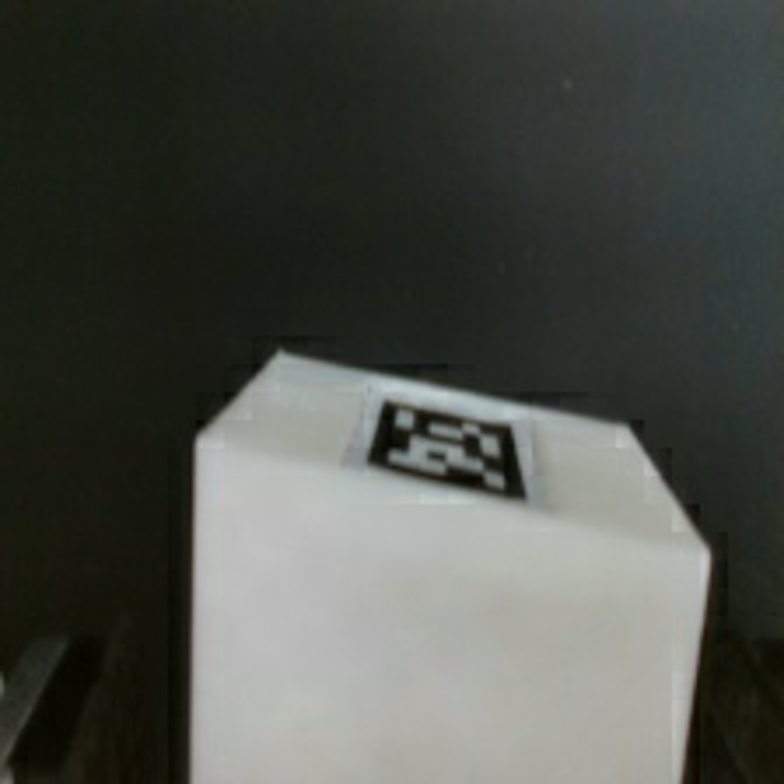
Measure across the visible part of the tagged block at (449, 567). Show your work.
Physical size ~ 6.0 cm
Endpoints: (194, 567), (708, 567)
Size in the image = 708 - 194 = 514 px
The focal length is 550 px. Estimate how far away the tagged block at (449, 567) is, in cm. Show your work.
Distance from the camera = focal length * physical size / size in the image = 550 * 6.0 / 514 = 6.4 cm
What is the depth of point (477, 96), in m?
0.09
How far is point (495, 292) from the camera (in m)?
0.09
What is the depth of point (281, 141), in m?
0.09
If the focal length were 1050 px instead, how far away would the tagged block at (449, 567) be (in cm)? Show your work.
Distance from the camera = focal length * physical size / size in the image = 1050 * 6.0 / 514 = 12.3 cm
